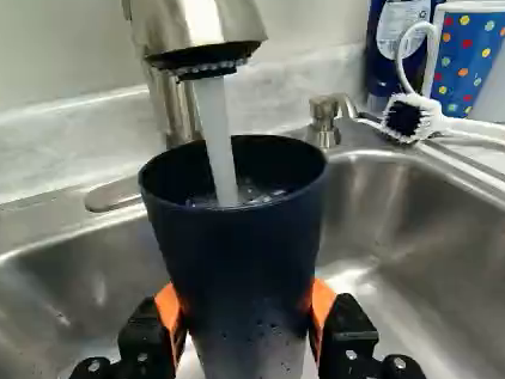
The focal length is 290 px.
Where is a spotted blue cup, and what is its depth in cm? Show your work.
Location: (466, 32)
Edges: (413, 25), (493, 64)
Size in pixels = sqrt((493 - 413)^2 + (64 - 25)^2) = 89 px
Physical size: about 10.9 cm
Distance = focal length * physical size / size in pixels = 290 * 10.9 / 89 = 35.5 cm
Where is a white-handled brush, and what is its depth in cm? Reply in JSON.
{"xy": [413, 118], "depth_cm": 35.7}
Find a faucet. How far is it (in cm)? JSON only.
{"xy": [189, 6], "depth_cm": 9.7}
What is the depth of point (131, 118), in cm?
37.8
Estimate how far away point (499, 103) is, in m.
0.376
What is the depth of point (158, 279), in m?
0.372
